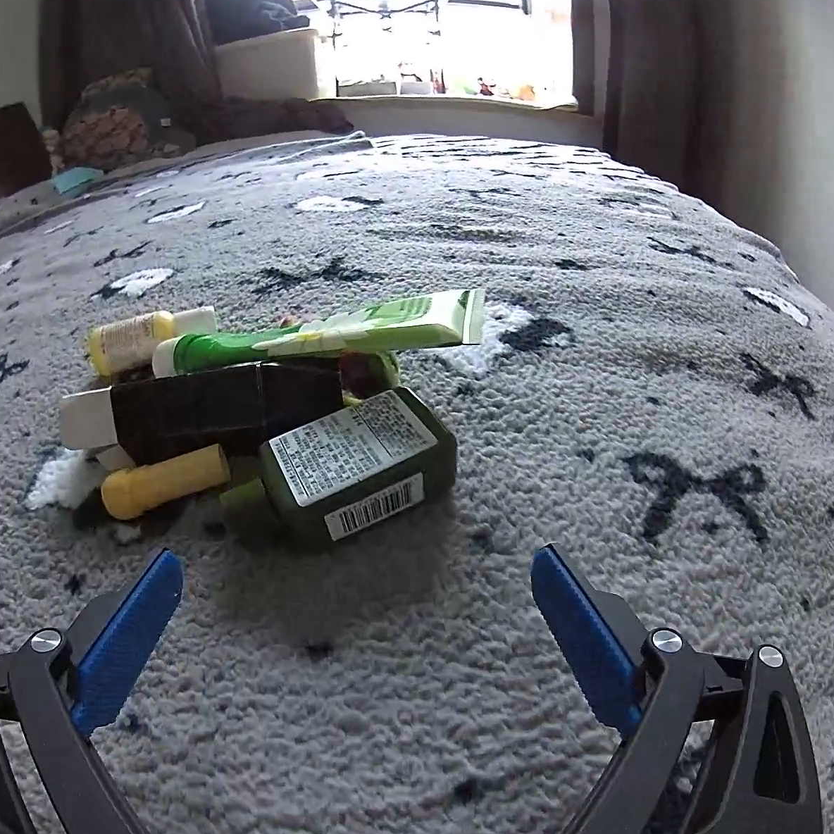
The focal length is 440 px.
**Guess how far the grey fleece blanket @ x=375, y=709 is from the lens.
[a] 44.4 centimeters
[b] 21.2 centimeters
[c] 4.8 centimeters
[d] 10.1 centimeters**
[d] 10.1 centimeters

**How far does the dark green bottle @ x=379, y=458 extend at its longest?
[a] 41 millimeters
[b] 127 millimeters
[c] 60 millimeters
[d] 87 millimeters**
[d] 87 millimeters

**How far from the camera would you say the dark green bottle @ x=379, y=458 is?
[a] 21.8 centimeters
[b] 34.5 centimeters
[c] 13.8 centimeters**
[c] 13.8 centimeters

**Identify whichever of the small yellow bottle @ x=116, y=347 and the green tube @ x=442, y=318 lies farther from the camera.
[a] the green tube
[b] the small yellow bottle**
[b] the small yellow bottle

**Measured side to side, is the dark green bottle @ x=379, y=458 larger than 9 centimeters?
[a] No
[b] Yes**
[a] No

